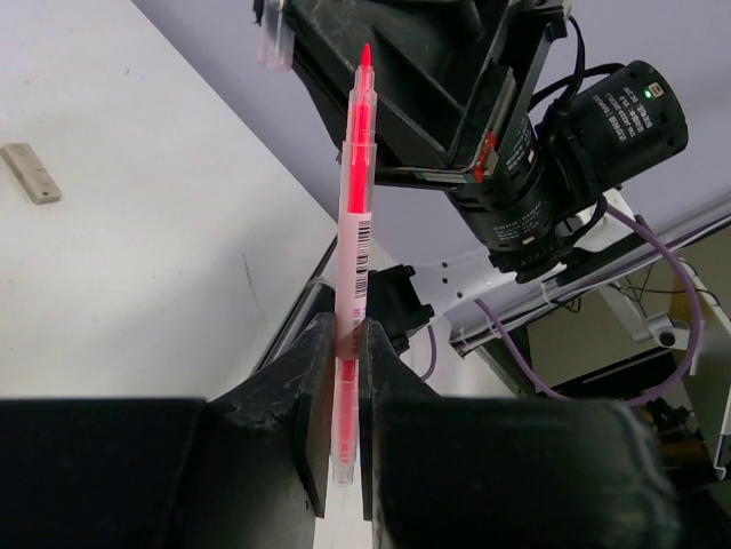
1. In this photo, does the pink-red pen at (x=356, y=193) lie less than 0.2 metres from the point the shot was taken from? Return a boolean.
True
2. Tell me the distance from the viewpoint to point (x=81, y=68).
0.482 metres
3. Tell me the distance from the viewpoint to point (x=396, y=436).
0.032 metres
